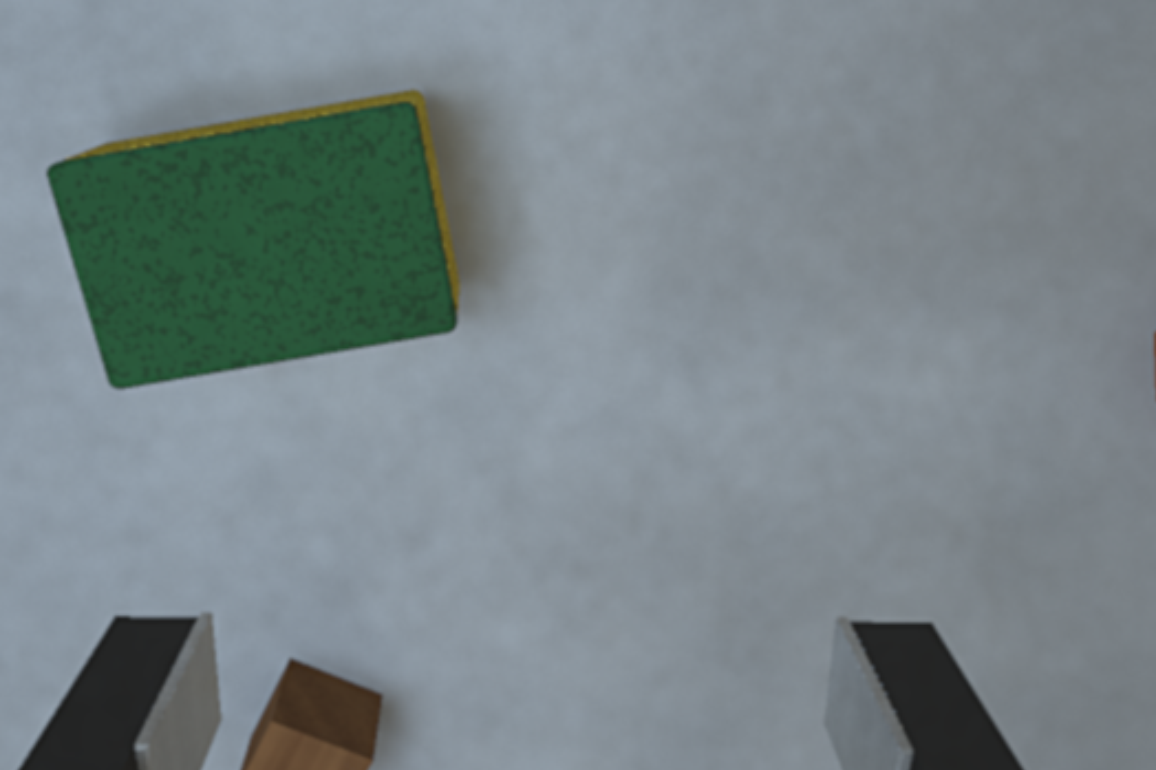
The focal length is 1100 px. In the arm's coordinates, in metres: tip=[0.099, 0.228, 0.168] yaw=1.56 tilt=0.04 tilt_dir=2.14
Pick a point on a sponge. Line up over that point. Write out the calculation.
Sponge: at (261, 239)
Where the gripper would land: (505, 367)
Error right in the image ≈ -0.061 m
Error up in the image ≈ 0.046 m
Image right, in the arm's axes = (cos(yaw), sin(yaw)) = (cos(1.56), sin(1.56)) = (0.011, 1.000)
Image up, in the arm's axes = (-sin(yaw), cos(yaw)) = (-1.000, 0.011)
Move = error right × image right + error up × image up = -0.061 × (0.011, 1.000) + 0.046 × (-1.000, 0.011) = (-0.047, -0.060) m
New position = tip + move = (0.099, 0.228) + (-0.047, -0.060) = (0.052, 0.168) m
Distance to move = √((-0.047)² + (-0.060)²) = 0.076 m
Lined up already (within 0.02 m)? 0.076 ≥ 0.02, so no
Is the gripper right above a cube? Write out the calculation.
Cube: at (309, 751)
Where the gripper would land: (505, 367)
Error right in the image ≈ -0.057 m
Error up in the image ≈ -0.108 m
Image right, in the arm's axes = (cos(yaw), sin(yaw)) = (cos(1.56), sin(1.56)) = (0.011, 1.000)
Image up, in the arm's axes = (-sin(yaw), cos(yaw)) = (-1.000, 0.011)
Move = error right × image right + error up × image up = -0.057 × (0.011, 1.000) + (-0.108) × (-1.000, 0.011) = (0.107, -0.058) m
New position = tip + move = (0.099, 0.228) + (0.107, -0.058) = (0.206, 0.170) m
Distance to move = √(0.107² + (-0.058)²) = 0.122 m
Lined up (within 0.02 m)? 0.122 ≥ 0.02, so no
